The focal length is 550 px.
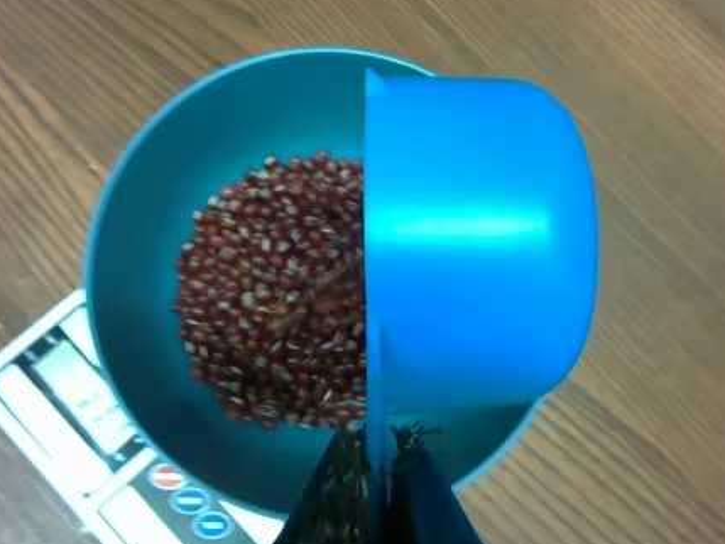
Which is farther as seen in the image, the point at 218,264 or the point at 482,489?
the point at 482,489

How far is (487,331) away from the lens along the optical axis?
0.106 m

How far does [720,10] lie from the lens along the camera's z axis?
36.4 cm

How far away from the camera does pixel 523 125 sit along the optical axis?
4.31 inches

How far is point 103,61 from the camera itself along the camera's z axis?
0.297 m

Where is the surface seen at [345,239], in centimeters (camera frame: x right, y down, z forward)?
(-0.7, -1.5, 24.0)

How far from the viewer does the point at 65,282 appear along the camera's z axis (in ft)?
0.896

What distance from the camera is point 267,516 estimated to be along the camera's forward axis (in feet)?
0.562

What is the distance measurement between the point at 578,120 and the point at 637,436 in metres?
0.194

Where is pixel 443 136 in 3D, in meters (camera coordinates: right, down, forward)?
(0.016, -0.027, 0.106)

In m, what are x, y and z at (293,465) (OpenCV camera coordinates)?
(-0.026, 0.074, 0.214)

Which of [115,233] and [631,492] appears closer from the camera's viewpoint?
[115,233]

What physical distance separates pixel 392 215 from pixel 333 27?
261mm

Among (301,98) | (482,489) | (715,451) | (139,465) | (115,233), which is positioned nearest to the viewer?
(115,233)

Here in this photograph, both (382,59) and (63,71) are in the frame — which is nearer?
(382,59)

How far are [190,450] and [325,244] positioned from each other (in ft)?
0.320

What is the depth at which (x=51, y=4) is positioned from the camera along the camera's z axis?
0.980 feet

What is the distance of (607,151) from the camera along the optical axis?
33.7 cm

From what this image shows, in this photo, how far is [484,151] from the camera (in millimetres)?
106

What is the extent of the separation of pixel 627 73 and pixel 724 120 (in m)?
0.077

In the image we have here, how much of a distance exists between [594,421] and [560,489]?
4.2 cm

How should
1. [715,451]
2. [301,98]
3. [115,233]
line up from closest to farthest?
[115,233] → [301,98] → [715,451]

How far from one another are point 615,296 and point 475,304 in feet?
0.824
